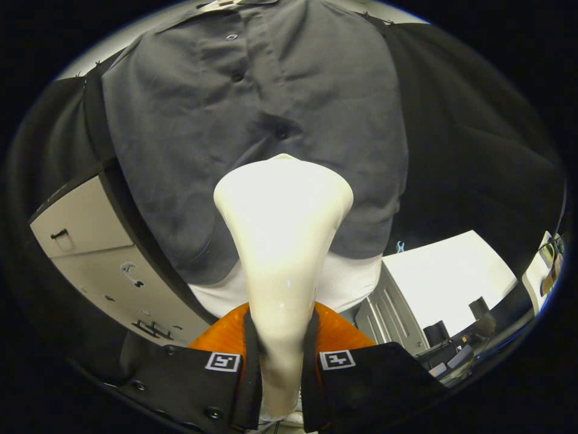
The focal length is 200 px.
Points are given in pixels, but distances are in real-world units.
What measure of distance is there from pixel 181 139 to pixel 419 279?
71.0cm

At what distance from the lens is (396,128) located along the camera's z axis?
0.212 meters

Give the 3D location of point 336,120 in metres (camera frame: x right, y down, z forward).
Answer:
(0.059, -0.136, 0.212)

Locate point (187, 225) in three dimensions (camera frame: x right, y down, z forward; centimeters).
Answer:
(-13.9, 1.3, 24.5)

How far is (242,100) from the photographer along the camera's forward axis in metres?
0.192

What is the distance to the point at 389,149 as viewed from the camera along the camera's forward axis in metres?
0.228

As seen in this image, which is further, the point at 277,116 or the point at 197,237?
the point at 197,237

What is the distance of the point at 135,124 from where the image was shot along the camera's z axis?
17.5 cm

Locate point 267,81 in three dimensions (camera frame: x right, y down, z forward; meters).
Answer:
(-0.023, -0.187, 0.182)

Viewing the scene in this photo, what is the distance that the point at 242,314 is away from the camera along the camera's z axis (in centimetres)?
11.2

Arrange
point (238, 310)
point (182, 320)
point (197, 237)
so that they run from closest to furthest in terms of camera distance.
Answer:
1. point (238, 310)
2. point (197, 237)
3. point (182, 320)

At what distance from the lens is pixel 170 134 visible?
19.7cm

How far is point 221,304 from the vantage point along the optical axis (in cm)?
30.4

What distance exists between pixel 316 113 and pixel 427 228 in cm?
124.2

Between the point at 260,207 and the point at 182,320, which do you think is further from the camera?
the point at 182,320

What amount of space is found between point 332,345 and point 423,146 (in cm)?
112.9

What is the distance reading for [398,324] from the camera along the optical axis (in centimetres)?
47.7

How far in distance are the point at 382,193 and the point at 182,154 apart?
0.271 m

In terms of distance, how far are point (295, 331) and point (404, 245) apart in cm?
137.8

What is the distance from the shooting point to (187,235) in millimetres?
249

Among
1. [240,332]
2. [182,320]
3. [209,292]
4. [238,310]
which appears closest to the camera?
[240,332]

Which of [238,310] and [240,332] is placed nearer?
[240,332]

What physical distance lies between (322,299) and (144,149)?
1.294 ft
